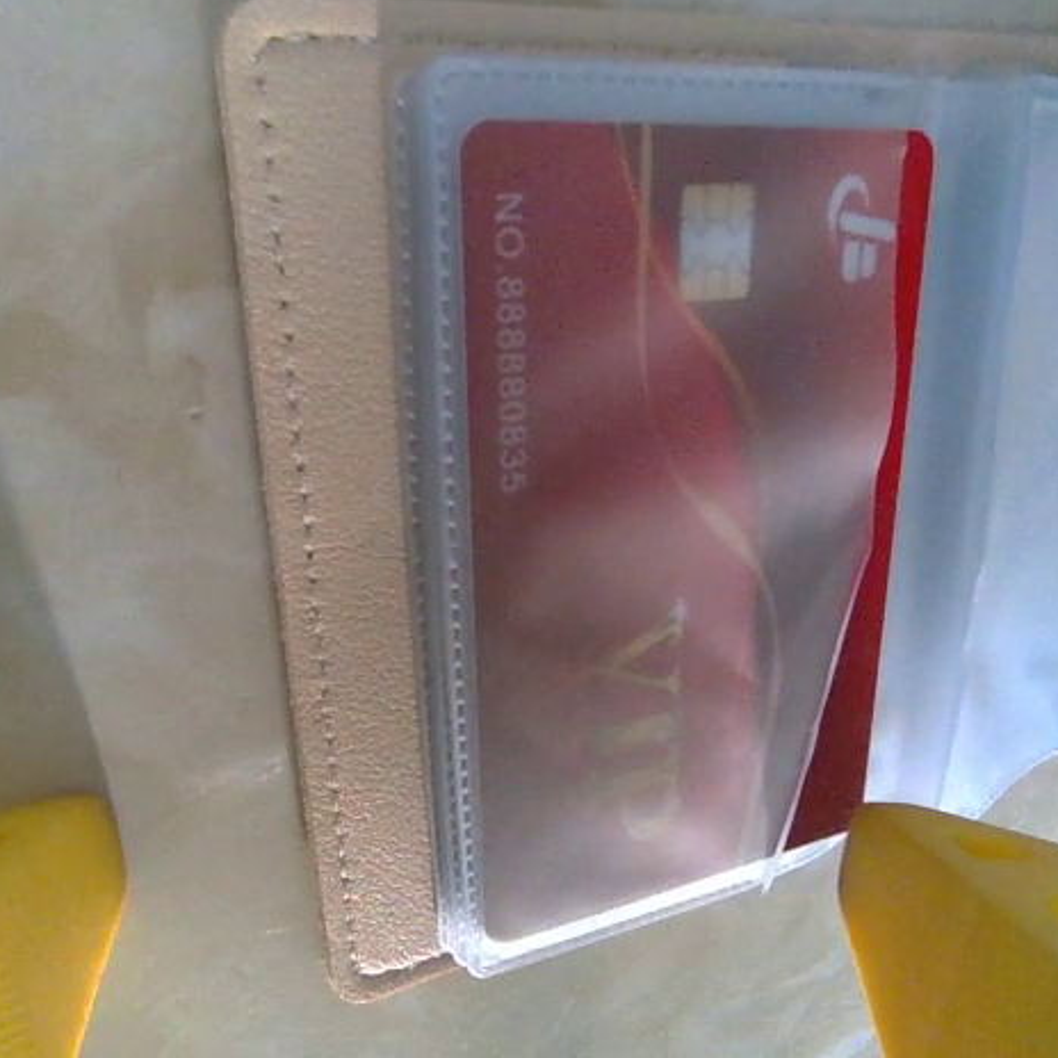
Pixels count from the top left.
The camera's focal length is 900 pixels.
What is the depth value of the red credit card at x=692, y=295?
It's 8.8 centimetres away.
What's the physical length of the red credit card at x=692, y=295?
Around 8.5 centimetres long.
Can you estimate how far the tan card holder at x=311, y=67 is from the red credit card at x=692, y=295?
Approximately 4.2 centimetres.
